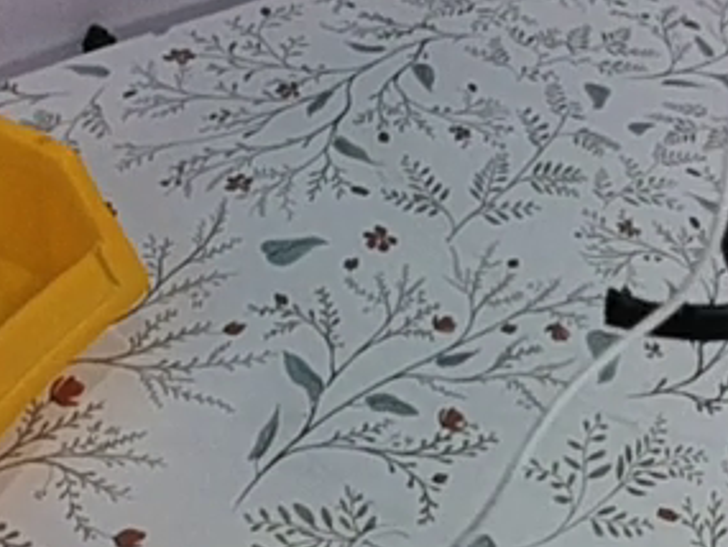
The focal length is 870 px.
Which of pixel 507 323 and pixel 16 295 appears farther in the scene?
pixel 507 323

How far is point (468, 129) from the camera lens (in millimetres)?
512

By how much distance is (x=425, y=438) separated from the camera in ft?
1.184

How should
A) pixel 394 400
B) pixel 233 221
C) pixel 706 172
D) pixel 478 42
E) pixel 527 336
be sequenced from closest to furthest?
pixel 394 400 → pixel 527 336 → pixel 233 221 → pixel 706 172 → pixel 478 42

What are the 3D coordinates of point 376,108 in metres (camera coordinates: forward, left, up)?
(0.514, -0.007, 0.098)

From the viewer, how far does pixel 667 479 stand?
0.358 m

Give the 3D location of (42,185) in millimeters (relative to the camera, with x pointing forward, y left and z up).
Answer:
(349, 135, 37)

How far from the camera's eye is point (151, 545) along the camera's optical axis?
0.312 m

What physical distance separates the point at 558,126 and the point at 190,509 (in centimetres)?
33.2

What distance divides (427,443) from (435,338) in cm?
5.8

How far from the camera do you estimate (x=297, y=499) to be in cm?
33.4

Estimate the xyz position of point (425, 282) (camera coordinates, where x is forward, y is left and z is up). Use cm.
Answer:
(42.2, -3.0, -0.4)

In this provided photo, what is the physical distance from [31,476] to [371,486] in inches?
5.41

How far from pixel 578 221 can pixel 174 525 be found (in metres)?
0.273

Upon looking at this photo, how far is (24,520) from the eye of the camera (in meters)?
0.311

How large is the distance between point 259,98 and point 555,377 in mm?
242

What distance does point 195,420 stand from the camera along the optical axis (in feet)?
1.159

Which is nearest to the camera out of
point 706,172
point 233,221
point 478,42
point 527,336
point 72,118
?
point 527,336

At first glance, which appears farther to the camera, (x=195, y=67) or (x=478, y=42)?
(x=478, y=42)

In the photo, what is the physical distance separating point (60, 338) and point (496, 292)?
208 millimetres

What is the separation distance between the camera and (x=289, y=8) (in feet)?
1.910

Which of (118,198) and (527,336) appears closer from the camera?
(527,336)

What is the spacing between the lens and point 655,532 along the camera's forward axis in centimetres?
33.9
